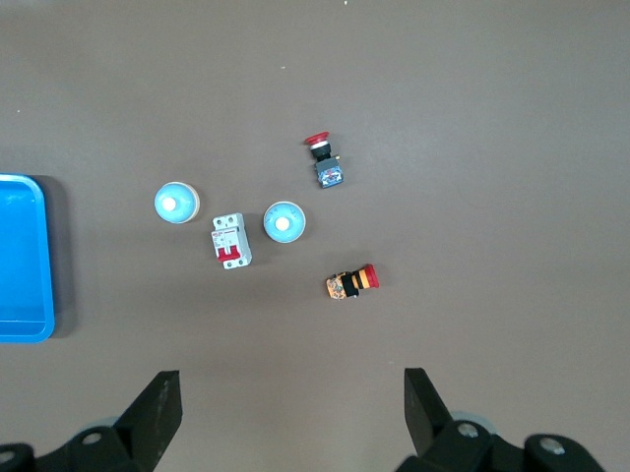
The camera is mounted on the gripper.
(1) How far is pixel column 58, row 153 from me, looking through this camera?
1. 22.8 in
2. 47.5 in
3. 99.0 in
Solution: 1. 22.8 in
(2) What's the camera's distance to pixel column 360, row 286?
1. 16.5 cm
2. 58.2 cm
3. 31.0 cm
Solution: 2. 58.2 cm
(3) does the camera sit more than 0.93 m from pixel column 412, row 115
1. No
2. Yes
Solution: 1. No
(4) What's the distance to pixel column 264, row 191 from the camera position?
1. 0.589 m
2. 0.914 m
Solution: 1. 0.589 m
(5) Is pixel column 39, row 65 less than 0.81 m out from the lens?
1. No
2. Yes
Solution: 2. Yes
